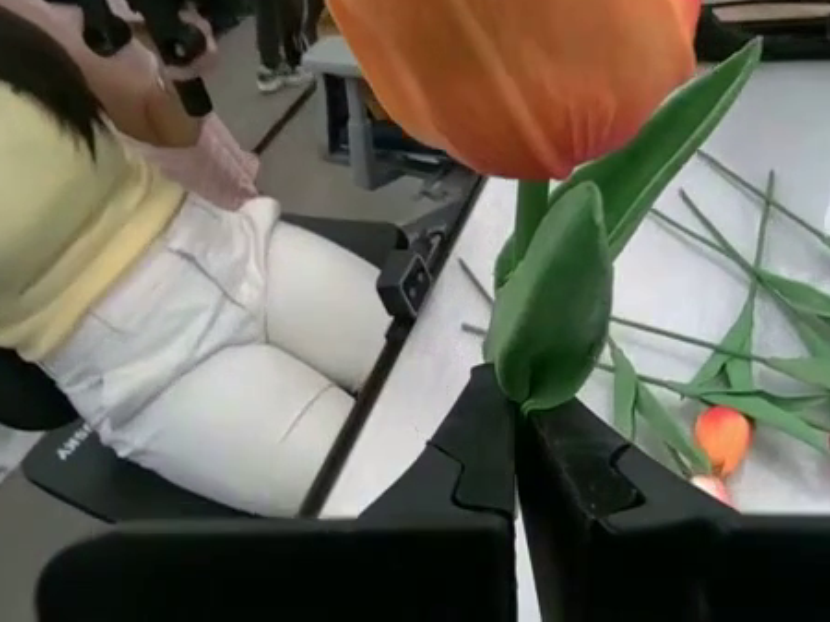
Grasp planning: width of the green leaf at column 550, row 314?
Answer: 1.7 centimeters
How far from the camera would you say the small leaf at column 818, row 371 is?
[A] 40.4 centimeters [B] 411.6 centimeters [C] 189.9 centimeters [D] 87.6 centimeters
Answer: [A] 40.4 centimeters
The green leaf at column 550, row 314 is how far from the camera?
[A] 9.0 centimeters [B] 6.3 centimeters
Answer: [A] 9.0 centimeters
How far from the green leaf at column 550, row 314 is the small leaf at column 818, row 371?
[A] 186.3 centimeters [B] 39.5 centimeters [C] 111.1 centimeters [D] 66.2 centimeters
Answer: [B] 39.5 centimeters
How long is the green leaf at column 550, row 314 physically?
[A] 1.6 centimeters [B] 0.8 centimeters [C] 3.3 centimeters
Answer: [C] 3.3 centimeters
